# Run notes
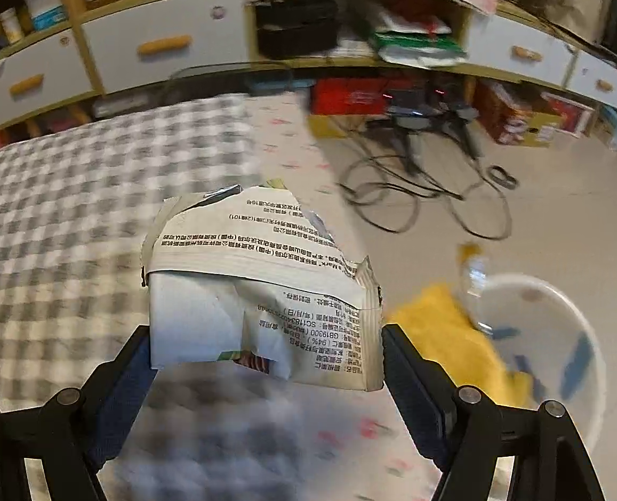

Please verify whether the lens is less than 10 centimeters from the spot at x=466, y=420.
Yep.
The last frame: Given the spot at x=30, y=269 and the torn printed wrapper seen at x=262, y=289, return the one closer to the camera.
The torn printed wrapper seen at x=262, y=289.
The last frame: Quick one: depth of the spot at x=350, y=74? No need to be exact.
79 centimeters.
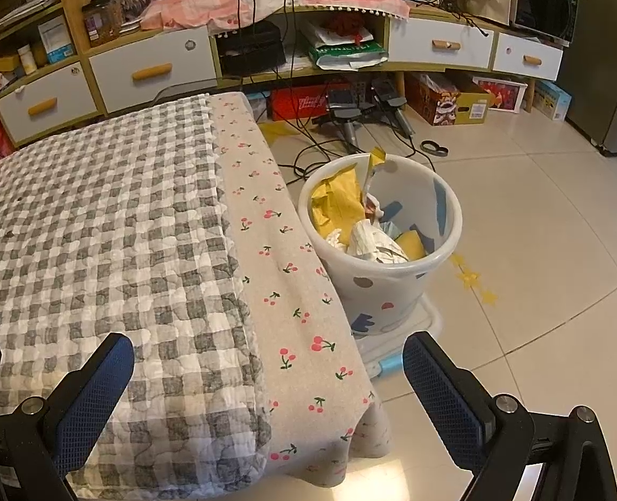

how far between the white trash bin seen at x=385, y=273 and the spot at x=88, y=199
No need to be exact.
38 centimeters.
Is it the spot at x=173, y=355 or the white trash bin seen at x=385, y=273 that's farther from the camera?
The white trash bin seen at x=385, y=273.
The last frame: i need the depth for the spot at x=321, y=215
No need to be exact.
37 centimeters.
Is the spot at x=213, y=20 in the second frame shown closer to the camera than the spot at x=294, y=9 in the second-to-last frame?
Nope.
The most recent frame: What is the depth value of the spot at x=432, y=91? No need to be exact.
101 centimeters.
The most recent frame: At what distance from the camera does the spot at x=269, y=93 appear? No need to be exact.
100 centimeters.
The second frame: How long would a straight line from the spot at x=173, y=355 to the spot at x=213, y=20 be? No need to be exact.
87 centimeters.
